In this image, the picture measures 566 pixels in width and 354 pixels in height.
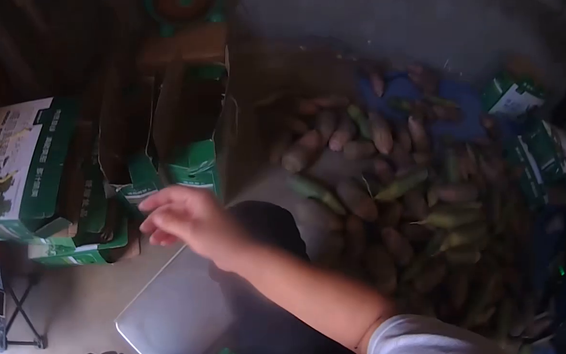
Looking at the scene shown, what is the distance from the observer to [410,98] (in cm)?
124.8

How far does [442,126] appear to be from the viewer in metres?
1.205

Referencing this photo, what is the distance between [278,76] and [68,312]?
119.2cm

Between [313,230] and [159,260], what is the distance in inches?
18.61

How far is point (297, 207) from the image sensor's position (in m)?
0.869

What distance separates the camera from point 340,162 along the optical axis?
3.284 feet

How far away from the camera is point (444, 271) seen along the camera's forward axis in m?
0.738

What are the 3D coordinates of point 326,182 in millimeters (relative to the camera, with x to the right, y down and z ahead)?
(141, 18, 954)

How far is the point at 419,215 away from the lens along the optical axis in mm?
879

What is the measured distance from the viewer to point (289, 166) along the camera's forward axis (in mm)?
961

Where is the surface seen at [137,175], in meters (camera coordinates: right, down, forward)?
(-0.345, -0.009, 0.648)

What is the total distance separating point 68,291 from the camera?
70.8 cm

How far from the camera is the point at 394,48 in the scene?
53.90 inches

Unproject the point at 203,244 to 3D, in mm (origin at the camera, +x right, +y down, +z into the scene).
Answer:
(-81, 68, 289)

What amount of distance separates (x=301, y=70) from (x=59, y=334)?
1.373 metres
